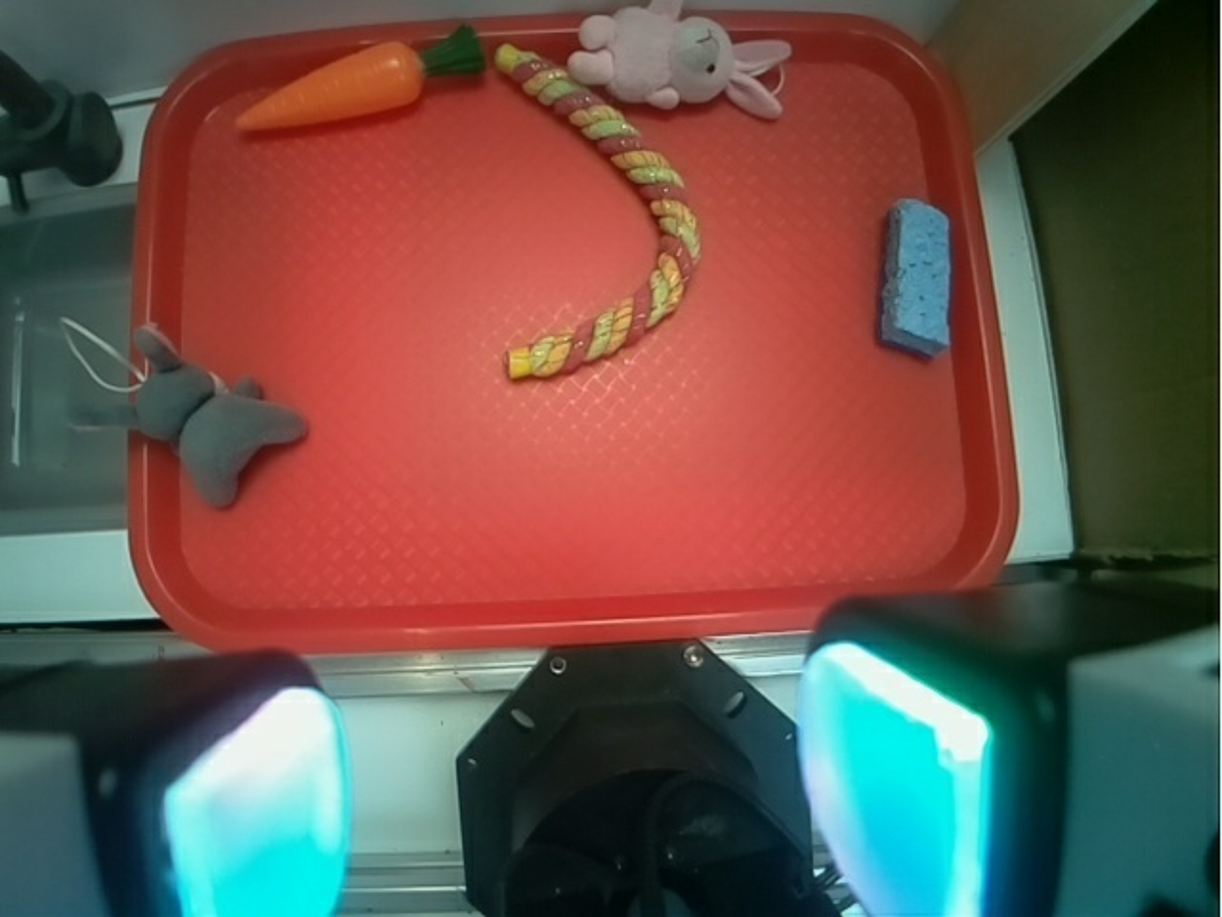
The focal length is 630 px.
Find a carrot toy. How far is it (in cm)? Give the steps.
Location: (344, 85)
Edge pixels: (352, 53), (365, 113)
Size in pixels = sqrt((365 - 352)^2 + (113 - 53)^2) = 61 px
Actual size: about 2.8 cm
Depth = focal length * actual size / size in pixels = 630 * 2.8 / 61 = 28.9 cm
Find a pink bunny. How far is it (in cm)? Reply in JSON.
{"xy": [678, 54], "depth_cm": 28.1}
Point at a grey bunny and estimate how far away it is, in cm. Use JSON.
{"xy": [201, 421], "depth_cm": 26.9}
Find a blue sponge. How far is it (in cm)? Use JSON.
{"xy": [917, 277], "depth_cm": 29.3}
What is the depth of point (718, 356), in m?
0.30
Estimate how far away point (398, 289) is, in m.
0.30
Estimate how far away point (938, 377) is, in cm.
30.3
